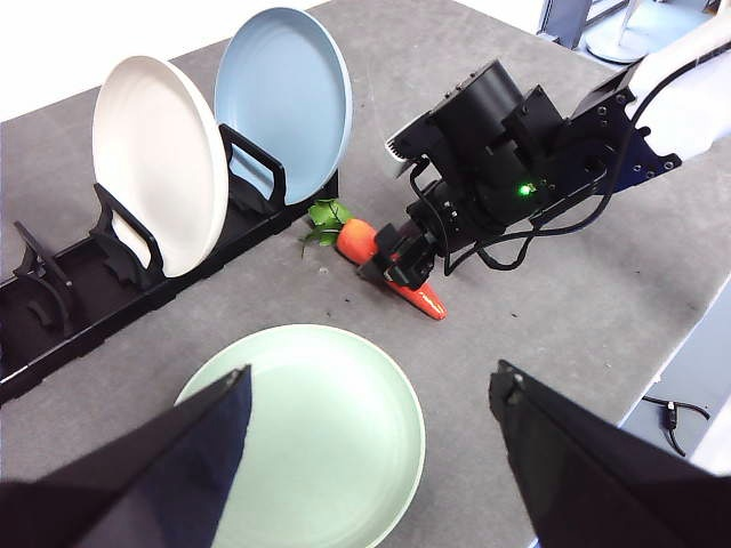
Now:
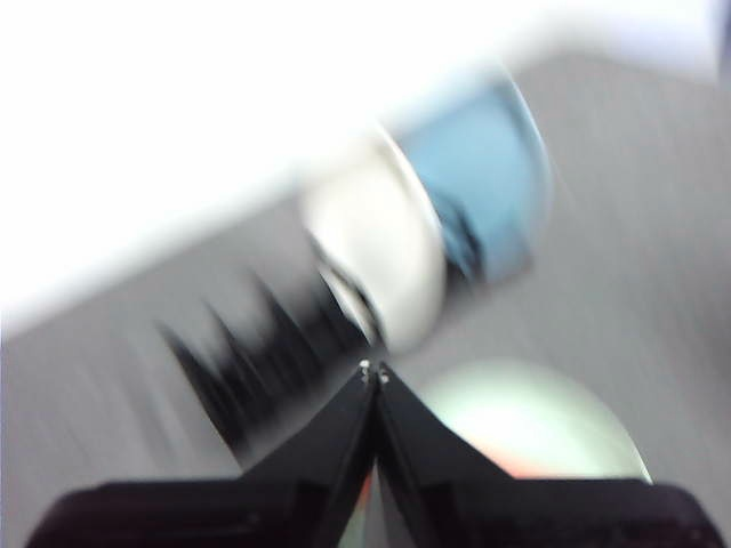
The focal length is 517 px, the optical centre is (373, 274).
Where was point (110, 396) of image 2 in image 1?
out of view
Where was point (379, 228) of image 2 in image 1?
[149, 121]
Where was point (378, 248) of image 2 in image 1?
[149, 145]
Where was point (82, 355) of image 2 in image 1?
out of view
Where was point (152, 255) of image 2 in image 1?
out of view
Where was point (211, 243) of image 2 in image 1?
out of view
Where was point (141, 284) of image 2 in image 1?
out of view
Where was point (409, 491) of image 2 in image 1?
on the gripper
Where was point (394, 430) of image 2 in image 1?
on the gripper
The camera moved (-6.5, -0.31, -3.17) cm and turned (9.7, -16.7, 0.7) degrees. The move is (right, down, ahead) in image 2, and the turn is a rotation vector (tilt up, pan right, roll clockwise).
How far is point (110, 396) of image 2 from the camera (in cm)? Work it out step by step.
In image 1: out of view, so can't triangulate
Depth ≈ 62.4 cm
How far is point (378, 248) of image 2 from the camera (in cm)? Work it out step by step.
In image 1: (149, 145)
Lens distortion: small
Corrected for the turn = (149, 145) rotated by (-9.7, 16.7, -0.7) degrees = (315, 243)
Parallax in x = 315 - 378 = -63 px
Pixels from centre = 315 - 373 = -58 px
Depth = (focal length * move right - pixels from centre * move ahead) / parallax = (517 * (-6.5) - (-58) * (-3.17)) / (-63) = (-3360.5 - 183.86) / (-63) = -3544.36 / (-63) = 56.3 cm
